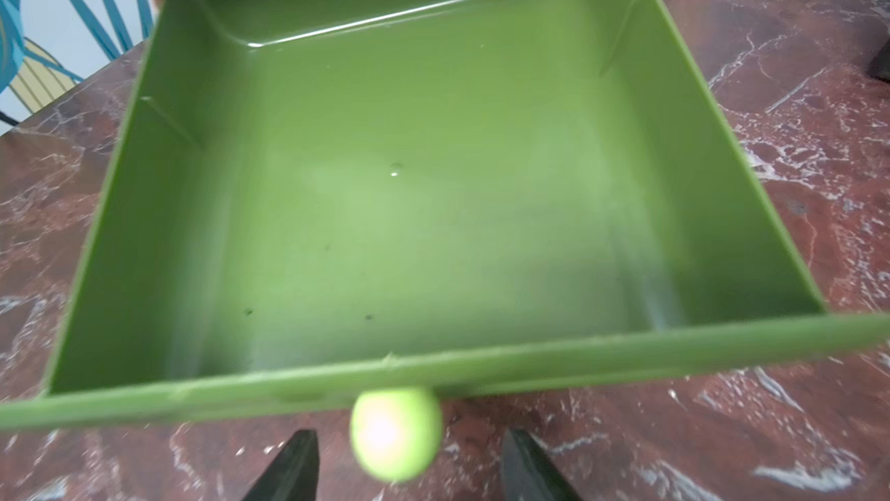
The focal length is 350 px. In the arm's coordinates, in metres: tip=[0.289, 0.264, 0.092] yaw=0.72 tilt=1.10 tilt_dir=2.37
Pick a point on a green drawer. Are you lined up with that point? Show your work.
Green drawer: at (404, 187)
Going straight down, the gripper lands at: (410, 446)
Offset right in the image: about -0.003 m
Offset up in the image: about 0.093 m
Image right, in the arm's axes = (cos(yaw), sin(yaw)) = (cos(0.72), sin(0.72)) = (0.752, 0.659)
Image up, in the arm's axes = (-sin(yaw), cos(yaw)) = (-0.659, 0.752)
Move = offset right * image right + offset up * image up = -0.003 * (0.752, 0.659) + 0.093 * (-0.659, 0.752) = (-0.064, 0.068) m
Target = tip + move = (0.289, 0.264) + (-0.064, 0.068) = (0.225, 0.332) m
Length of the move = sqrt((-0.064)^2 + 0.068^2) = 0.093 m
Lined up (within 0.02 m)? 0.093 >= 0.02, so no
